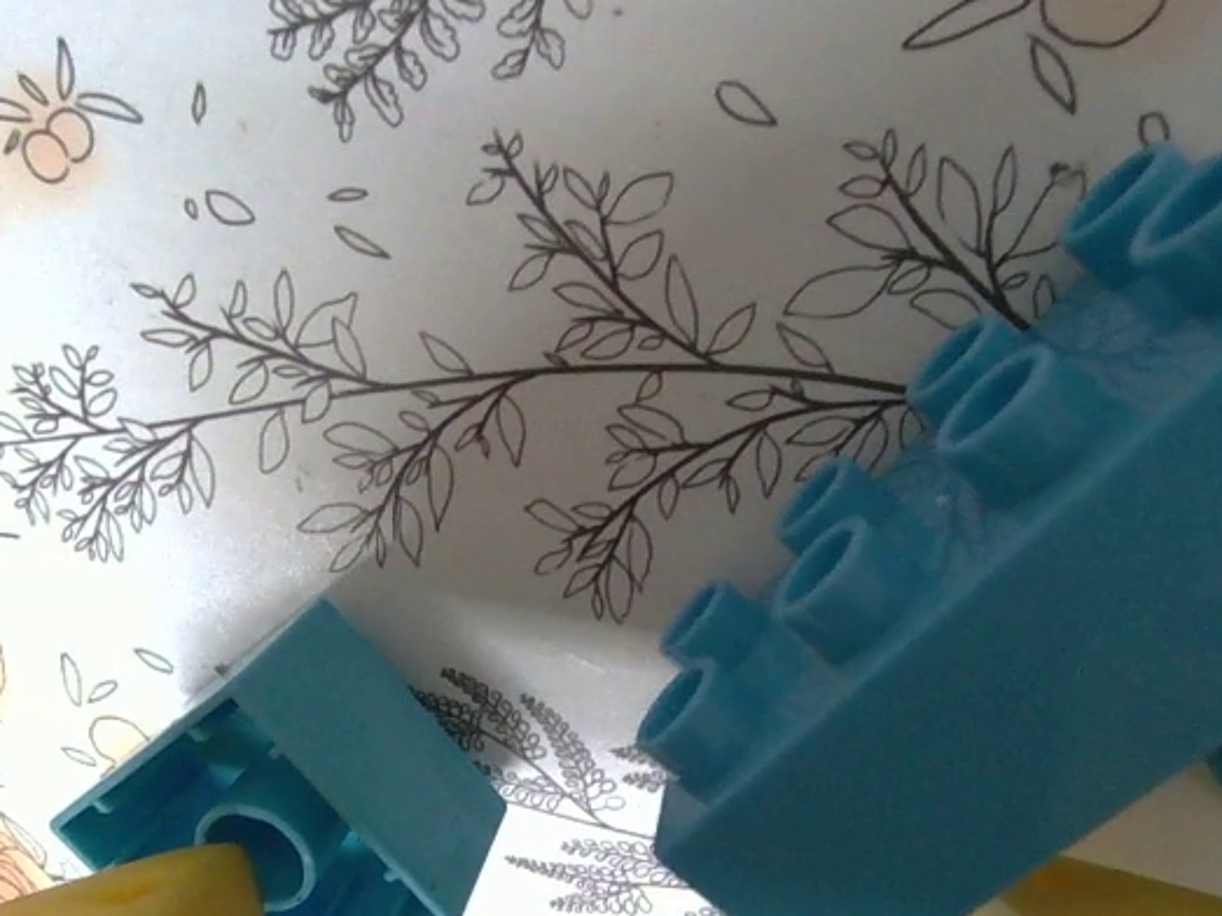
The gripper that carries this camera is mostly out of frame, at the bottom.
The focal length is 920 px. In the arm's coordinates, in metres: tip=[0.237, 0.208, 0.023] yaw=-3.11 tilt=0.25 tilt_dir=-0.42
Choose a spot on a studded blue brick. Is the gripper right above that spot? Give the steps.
Studded blue brick: at (311, 765)
Spot straight below the gripper: (605, 803)
Offset right in the picture ≈ -0.025 m
Offset up in the picture ≈ 0.015 m
Picture right, in the arm's axes = (cos(yaw), sin(yaw)) = (cos(-3.11), sin(-3.11)) = (-1.000, -0.032)
Picture up, in the arm's axes = (-sin(yaw), cos(yaw)) = (0.032, -1.000)
Move = offset right · picture right + offset up · picture up = -0.025 · (-1.000, -0.032) + 0.015 · (0.032, -1.000) = (0.025, -0.014) m
New position = tip + move = (0.237, 0.208) + (0.025, -0.014) = (0.262, 0.194) m
Length of the move = √(0.025² + (-0.014)²) = 0.029 m
Lined up (within 0.02 m)? 0.029 ≥ 0.02, so no
